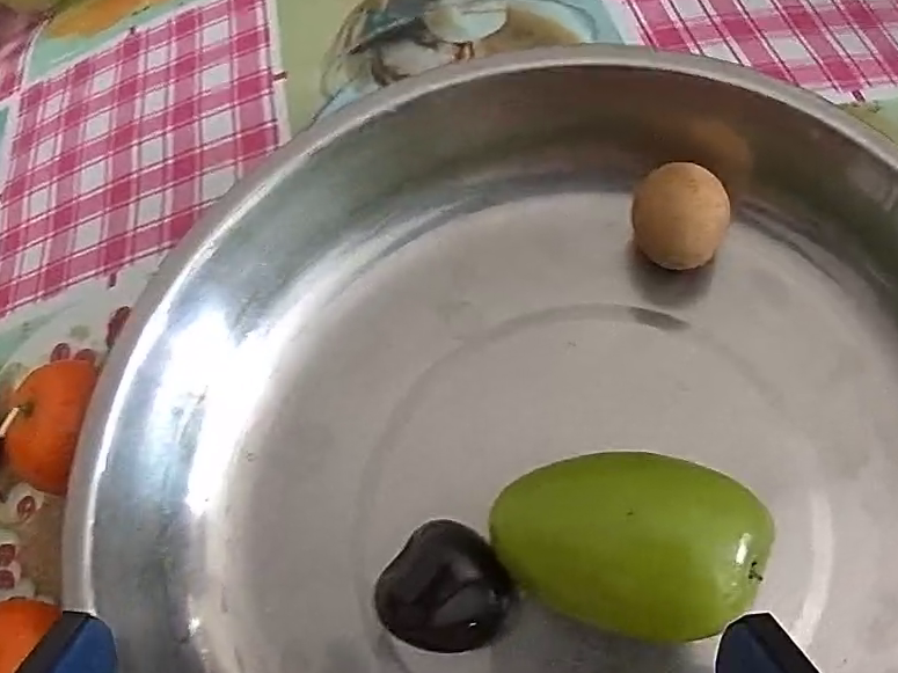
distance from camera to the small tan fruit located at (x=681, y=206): 6.0 inches
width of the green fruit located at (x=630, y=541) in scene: 1.3 inches
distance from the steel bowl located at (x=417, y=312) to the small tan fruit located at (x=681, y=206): 2.8 inches
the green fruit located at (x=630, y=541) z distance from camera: 4.9 inches
